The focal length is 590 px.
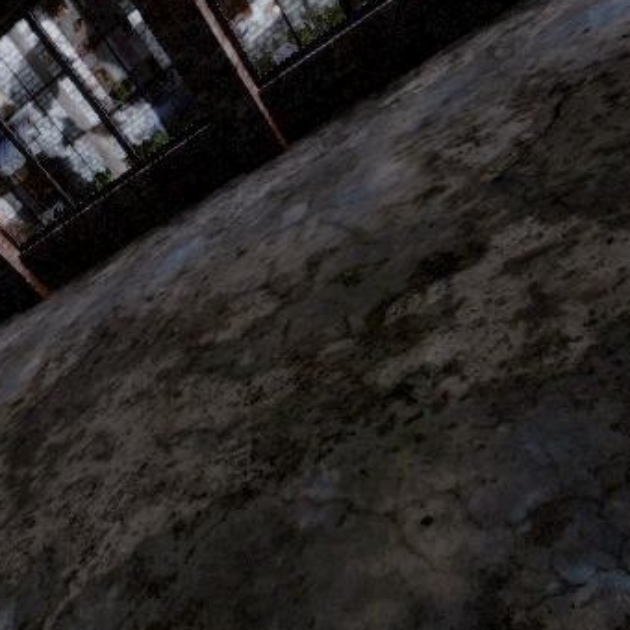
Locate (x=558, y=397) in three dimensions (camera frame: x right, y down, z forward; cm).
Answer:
(90, 32, 226)

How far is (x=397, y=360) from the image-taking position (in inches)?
117

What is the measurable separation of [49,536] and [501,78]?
489cm

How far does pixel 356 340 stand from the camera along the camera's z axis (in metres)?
3.32

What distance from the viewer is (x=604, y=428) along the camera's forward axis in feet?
6.73

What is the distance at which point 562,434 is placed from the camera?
2121 millimetres

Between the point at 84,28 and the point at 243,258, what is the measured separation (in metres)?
29.0

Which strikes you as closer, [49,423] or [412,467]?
[412,467]

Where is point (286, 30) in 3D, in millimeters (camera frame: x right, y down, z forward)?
(-1279, -11105, 25292)

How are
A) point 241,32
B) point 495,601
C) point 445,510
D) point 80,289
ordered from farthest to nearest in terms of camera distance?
point 241,32
point 80,289
point 445,510
point 495,601

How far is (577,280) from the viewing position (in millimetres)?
2741

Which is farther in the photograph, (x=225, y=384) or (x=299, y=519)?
(x=225, y=384)

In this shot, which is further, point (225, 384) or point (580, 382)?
point (225, 384)

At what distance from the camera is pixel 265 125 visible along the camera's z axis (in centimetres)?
737

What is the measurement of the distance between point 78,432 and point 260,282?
1847 mm

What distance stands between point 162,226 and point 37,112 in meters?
23.7

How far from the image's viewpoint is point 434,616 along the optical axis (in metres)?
1.80

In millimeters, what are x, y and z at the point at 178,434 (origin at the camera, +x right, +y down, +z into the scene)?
(-854, 753, 3566)

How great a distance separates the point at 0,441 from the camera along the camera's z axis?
206 inches

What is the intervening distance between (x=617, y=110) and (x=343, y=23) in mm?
4098

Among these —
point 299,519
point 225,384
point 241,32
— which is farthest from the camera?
point 241,32

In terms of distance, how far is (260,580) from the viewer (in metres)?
2.28

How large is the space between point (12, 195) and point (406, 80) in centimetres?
2831
